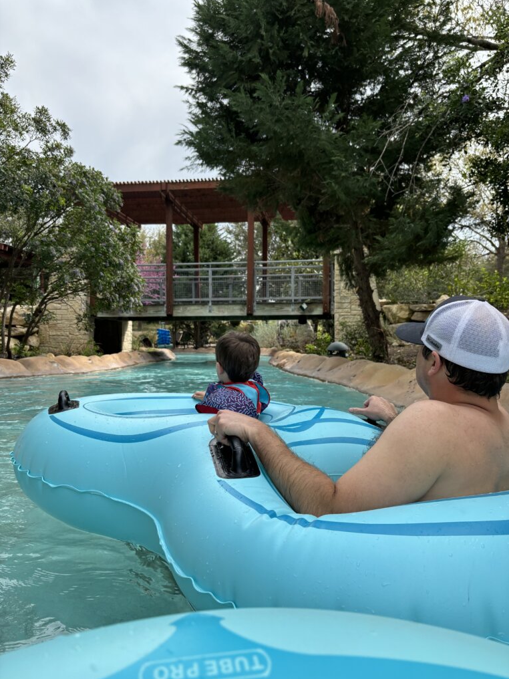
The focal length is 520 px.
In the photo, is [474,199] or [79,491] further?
[474,199]

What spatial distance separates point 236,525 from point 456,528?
1.87 feet

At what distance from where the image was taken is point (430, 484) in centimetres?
124

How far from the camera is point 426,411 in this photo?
1.23 meters

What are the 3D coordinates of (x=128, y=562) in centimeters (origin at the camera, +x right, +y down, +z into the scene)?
(-54, 95, 220)

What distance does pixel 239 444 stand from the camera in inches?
64.1

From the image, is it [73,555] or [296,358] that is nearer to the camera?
[73,555]

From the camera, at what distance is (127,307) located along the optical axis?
11.6m

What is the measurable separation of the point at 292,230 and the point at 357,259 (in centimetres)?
138

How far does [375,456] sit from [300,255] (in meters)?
17.9

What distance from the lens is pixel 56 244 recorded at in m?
10.1

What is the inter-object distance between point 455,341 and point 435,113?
6.30 metres

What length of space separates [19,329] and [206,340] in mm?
10322

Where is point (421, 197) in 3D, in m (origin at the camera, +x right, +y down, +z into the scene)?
(2.29, -1.95, 7.07)

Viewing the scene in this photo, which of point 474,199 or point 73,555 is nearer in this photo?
point 73,555

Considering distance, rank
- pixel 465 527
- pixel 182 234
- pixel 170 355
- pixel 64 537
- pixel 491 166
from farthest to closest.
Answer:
pixel 182 234, pixel 170 355, pixel 491 166, pixel 64 537, pixel 465 527

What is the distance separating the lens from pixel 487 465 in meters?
1.28

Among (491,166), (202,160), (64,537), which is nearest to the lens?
(64,537)

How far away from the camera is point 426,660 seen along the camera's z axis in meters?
0.75

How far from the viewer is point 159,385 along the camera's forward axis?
867 cm

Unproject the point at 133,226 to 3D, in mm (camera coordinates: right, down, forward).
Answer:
(-2666, -2490, 11417)

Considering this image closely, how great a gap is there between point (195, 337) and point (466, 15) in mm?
14306

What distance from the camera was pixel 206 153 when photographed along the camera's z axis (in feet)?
25.4
